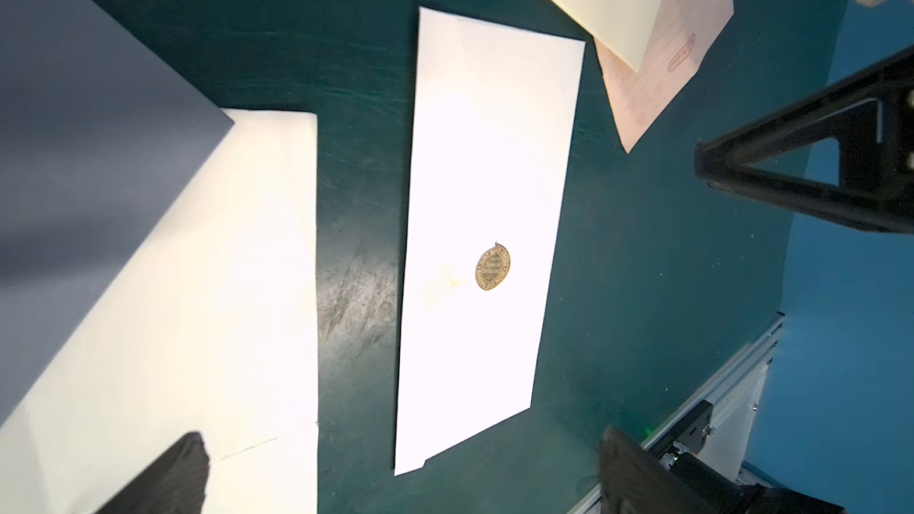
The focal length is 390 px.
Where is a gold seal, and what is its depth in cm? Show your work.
Position in the image: (493, 266)
Edge pixels: (477, 283), (508, 252)
Size in the image = sqrt((508 - 477)^2 + (283 - 252)^2) = 44 px
Actual size: about 2.4 cm
Depth = focal length * actual size / size in the image = 390 * 2.4 / 44 = 21.3 cm
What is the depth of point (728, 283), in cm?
40.6
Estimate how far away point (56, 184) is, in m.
0.112
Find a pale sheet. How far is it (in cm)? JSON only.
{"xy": [497, 75], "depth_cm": 18.4}
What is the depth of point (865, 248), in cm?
44.2
